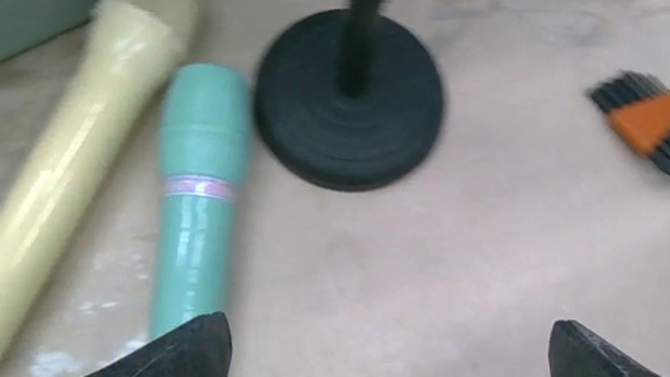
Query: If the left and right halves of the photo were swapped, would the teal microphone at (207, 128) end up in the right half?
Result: Yes.
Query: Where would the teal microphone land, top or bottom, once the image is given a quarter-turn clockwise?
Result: Top.
